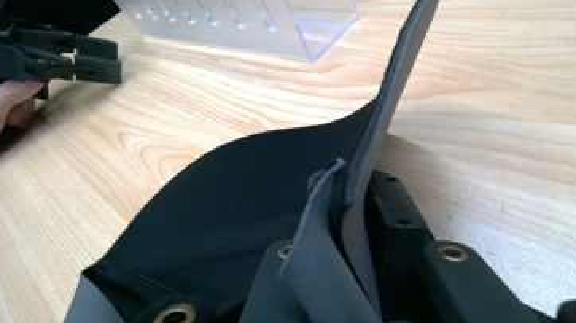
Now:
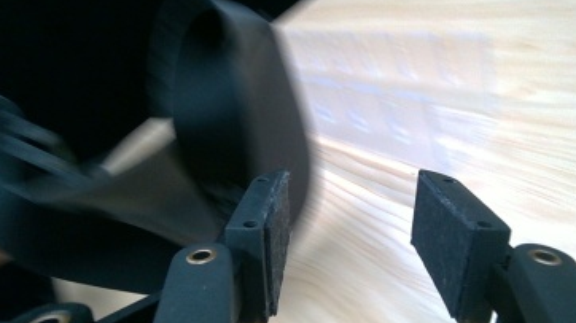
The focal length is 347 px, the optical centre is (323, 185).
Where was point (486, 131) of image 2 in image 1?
[349, 26]
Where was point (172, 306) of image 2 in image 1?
on the gripper
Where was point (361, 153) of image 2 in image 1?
[246, 55]
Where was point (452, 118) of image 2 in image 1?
[325, 20]
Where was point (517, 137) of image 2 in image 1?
[372, 28]
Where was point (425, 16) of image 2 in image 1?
out of view
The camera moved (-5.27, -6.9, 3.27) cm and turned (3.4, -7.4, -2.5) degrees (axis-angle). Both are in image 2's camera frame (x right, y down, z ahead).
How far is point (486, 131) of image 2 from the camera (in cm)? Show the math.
In image 1: (349, 26)
Lens distortion: small
Without the rotation = (349, 26) rotated by (-3.4, 7.4, 2.5) degrees = (400, 50)
Parallax in x = 400 − 486 = -86 px
Pixels from centre = 400 − 323 = 77 px
Depth = (focal length × move right − pixels from centre × move ahead) / parallax = (347 × (-5.27) − 77 × 3.27) / (-86) = (-1828.69 − 251.79) / (-86) = -2080.48 / (-86) = 24.2 cm
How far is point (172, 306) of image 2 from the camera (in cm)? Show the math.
In image 1: it moves with the camera, so can't triangulate
Estimated depth ≈ 5.8 cm
